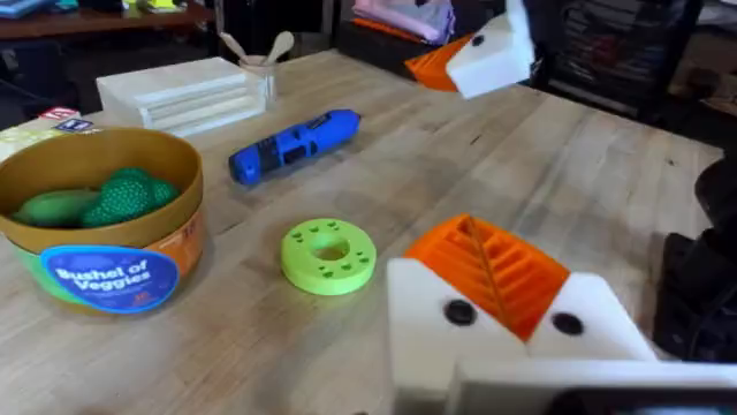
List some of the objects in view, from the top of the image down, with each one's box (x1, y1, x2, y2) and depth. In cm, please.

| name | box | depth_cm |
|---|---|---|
| wooden spoon | [261, 31, 295, 66] | 63.9 |
| wooden spoon | [219, 32, 248, 62] | 60.7 |
| white drawer box | [97, 58, 266, 137] | 55.3 |
| blue electric screwdriver | [229, 110, 360, 184] | 46.9 |
| brown bowl | [0, 128, 203, 254] | 34.9 |
| green toy vegetable | [82, 168, 178, 227] | 28.6 |
| green toy vegetable | [12, 189, 99, 227] | 30.1 |
| lime green ring | [281, 218, 377, 295] | 40.0 |

